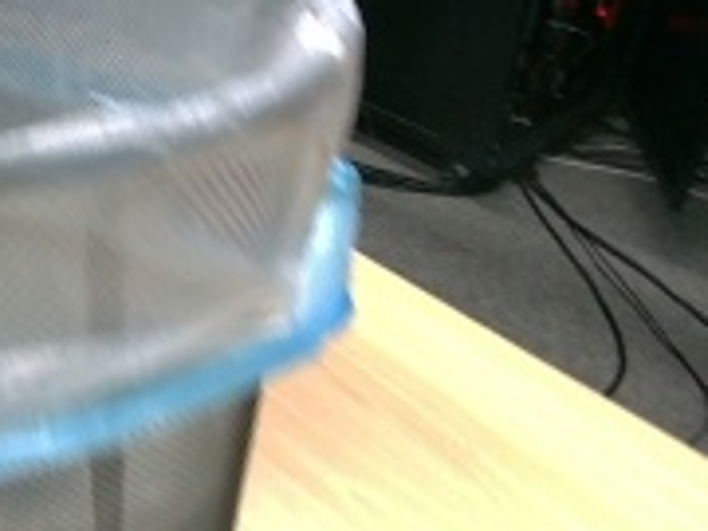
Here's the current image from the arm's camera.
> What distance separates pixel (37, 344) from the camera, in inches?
8.2 inches
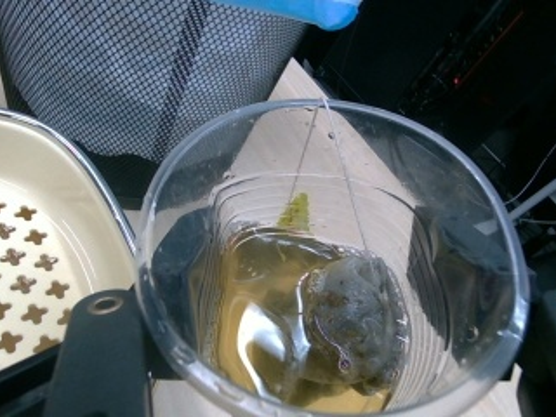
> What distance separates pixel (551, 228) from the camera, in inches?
34.6 inches
